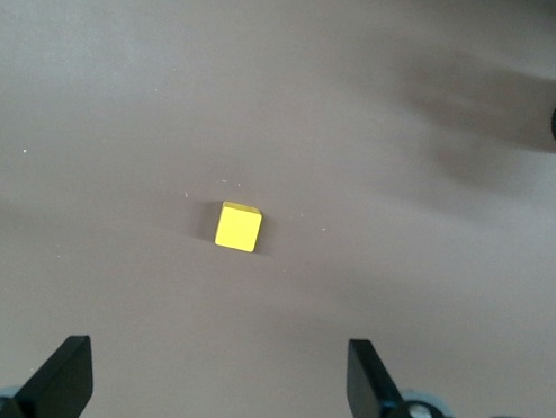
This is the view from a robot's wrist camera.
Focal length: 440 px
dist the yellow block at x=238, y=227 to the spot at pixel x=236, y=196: 5.9 centimeters.
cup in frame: No.
